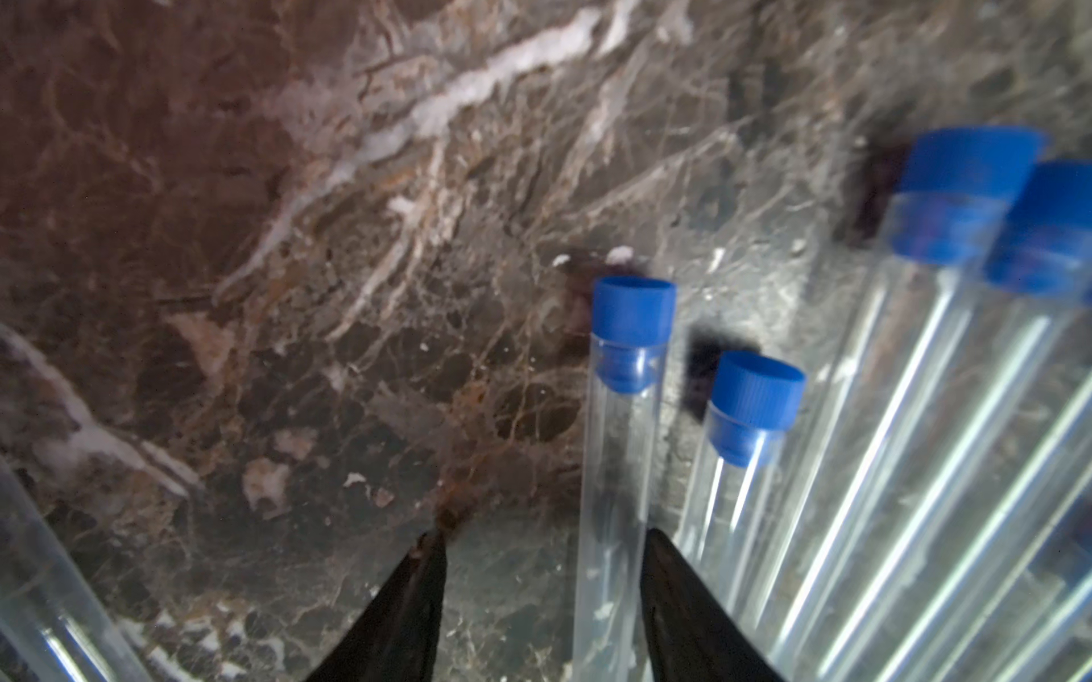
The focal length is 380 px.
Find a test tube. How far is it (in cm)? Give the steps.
Position in the image: (612, 510)
Endpoints: (582, 477), (650, 481)
Apparent size = sqrt((650 - 582)**2 + (481 - 477)**2) = 68 px
Real size ~ 1.6 cm
Depth = focal length * real size / apparent size = 380 * 1.6 / 68 = 8.9 cm
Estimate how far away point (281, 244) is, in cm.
8.1
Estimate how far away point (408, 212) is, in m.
0.079
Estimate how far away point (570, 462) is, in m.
0.093
